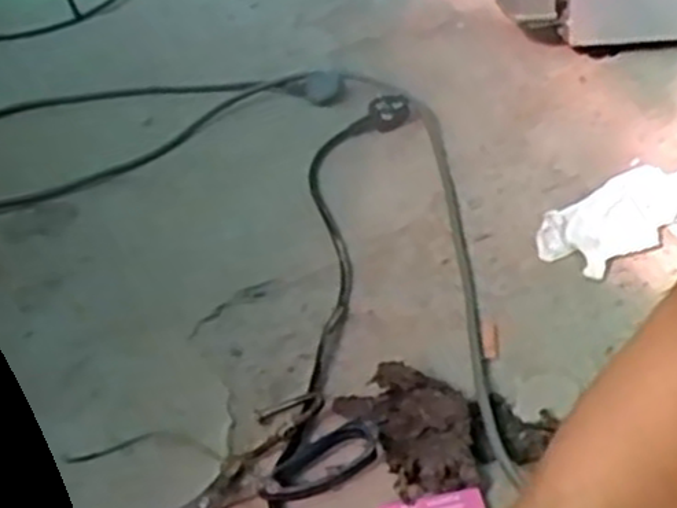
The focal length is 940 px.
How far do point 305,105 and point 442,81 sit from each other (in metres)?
0.139

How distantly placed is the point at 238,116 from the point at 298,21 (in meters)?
0.204

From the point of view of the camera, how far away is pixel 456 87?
36.18 inches

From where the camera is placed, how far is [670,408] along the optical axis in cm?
27.9

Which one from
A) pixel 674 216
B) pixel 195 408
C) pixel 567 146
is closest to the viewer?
pixel 195 408

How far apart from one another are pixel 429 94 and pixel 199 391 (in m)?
0.399

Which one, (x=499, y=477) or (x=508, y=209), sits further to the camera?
(x=508, y=209)

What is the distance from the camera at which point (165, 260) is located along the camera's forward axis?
29.98 inches

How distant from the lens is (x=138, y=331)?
709 millimetres

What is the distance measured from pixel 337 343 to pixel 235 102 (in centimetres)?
33.8

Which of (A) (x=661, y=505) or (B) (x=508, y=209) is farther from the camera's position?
(B) (x=508, y=209)

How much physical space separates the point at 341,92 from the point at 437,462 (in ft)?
1.450

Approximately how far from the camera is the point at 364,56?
994mm

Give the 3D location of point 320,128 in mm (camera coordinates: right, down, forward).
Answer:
(-17, -116, 871)

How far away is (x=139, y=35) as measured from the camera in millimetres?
1052

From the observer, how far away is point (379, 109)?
2.803ft

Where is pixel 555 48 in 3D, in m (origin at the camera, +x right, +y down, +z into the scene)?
(0.219, -0.207, 0.954)

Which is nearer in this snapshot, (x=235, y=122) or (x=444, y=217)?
(x=444, y=217)

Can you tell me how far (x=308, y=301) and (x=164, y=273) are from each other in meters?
0.123

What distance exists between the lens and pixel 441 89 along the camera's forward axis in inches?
35.91

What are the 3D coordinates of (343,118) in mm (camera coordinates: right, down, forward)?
(5, -126, 875)

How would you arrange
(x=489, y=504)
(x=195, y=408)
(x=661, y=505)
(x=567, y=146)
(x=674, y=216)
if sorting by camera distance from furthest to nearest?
(x=567, y=146) > (x=674, y=216) > (x=195, y=408) > (x=489, y=504) > (x=661, y=505)

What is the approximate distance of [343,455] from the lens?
1.978ft
